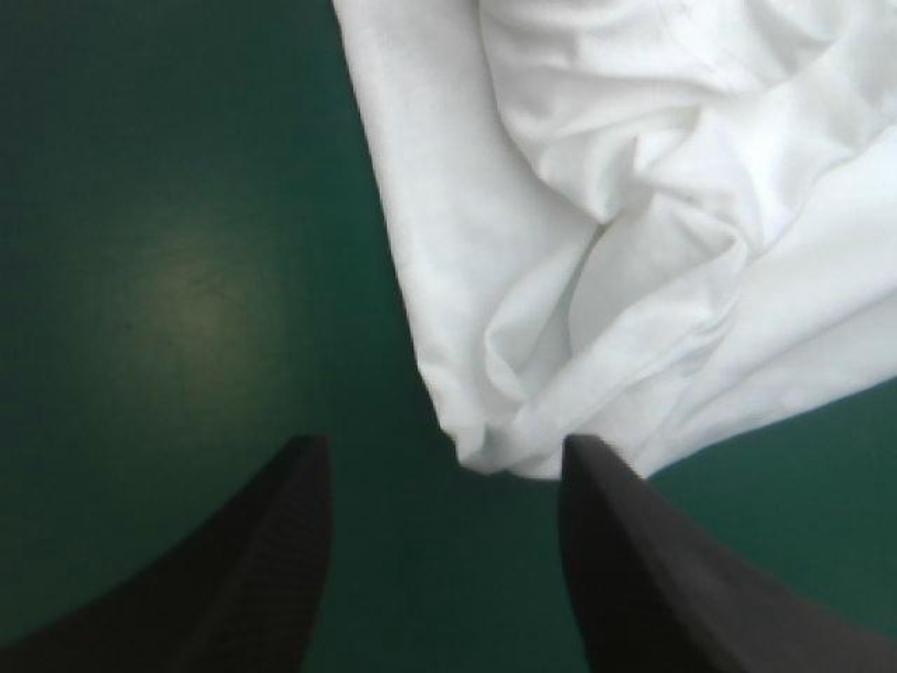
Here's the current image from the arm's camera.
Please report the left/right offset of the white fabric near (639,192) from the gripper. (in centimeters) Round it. Right 5 centimeters
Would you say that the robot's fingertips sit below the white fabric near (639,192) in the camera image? Yes
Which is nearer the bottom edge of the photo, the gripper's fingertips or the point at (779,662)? The point at (779,662)
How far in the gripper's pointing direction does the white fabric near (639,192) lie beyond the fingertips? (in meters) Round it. 0.08 meters
